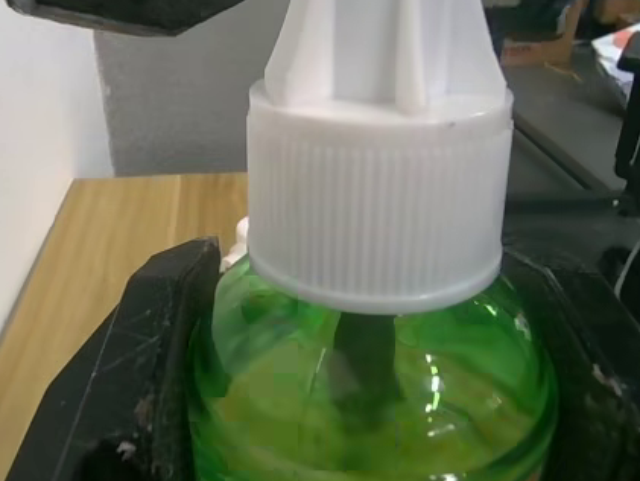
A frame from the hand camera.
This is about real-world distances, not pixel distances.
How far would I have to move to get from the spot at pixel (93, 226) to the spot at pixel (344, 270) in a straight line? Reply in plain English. About 45.8cm, straight-line.
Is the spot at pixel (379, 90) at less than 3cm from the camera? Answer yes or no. no
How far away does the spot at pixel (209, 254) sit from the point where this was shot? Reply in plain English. Maybe 8.2cm.
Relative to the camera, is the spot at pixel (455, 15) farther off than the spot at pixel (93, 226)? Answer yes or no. no
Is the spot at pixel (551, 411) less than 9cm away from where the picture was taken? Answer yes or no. yes
